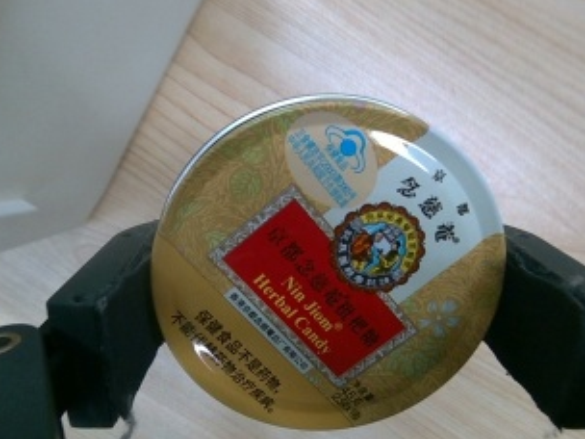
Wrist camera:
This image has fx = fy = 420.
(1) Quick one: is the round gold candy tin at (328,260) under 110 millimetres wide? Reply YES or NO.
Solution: YES
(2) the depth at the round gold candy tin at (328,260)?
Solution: Approx. 77 millimetres
